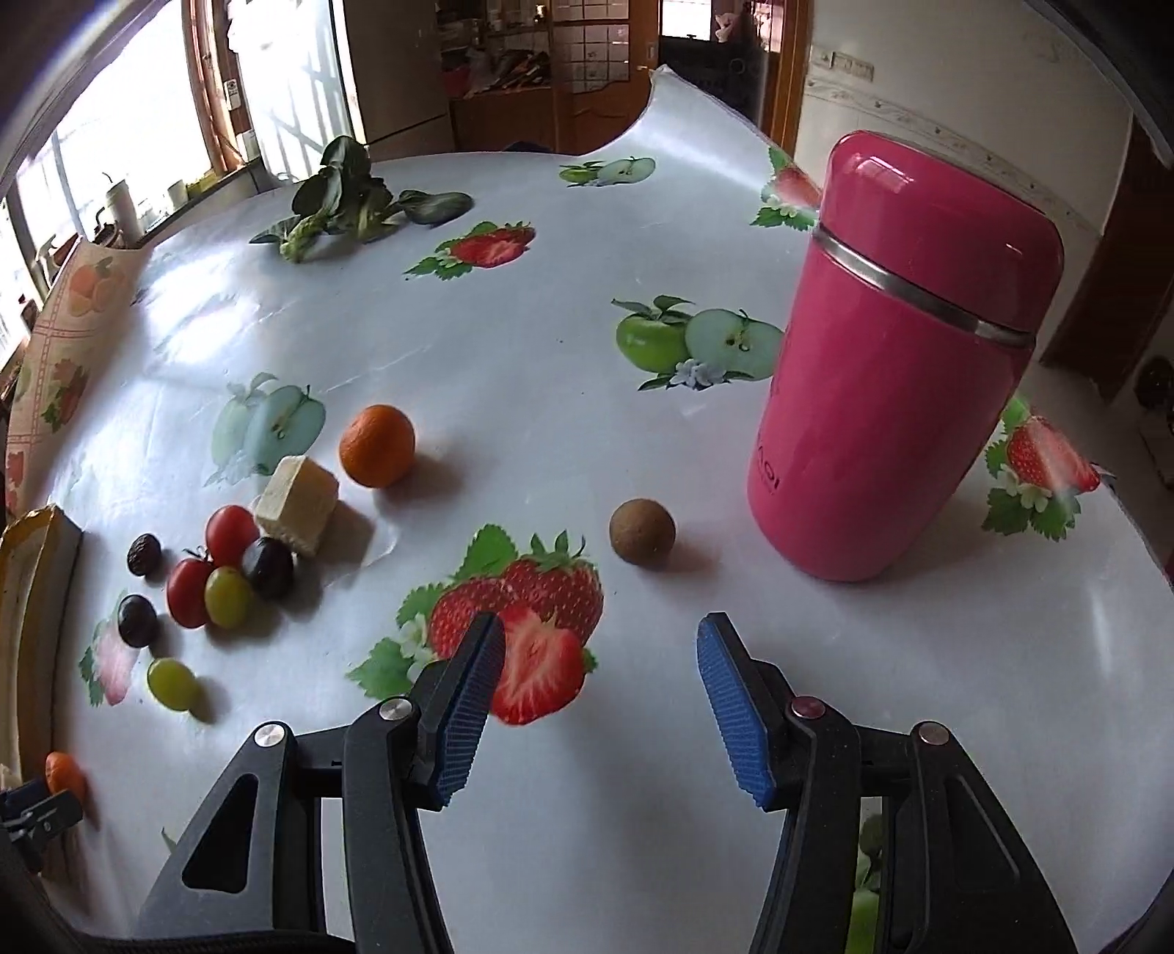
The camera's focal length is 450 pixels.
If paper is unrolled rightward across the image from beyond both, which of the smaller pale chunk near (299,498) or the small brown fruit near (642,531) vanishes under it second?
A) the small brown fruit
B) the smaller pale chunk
A)
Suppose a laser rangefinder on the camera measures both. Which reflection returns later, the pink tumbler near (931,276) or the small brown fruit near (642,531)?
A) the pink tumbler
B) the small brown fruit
B)
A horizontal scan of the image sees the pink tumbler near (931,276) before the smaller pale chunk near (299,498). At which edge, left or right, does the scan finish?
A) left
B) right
A)
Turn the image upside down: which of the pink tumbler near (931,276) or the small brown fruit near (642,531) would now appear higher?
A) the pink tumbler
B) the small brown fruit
B)
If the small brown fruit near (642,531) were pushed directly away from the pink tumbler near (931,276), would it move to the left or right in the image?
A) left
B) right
A)
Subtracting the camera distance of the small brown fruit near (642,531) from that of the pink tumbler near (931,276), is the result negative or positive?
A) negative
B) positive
A)
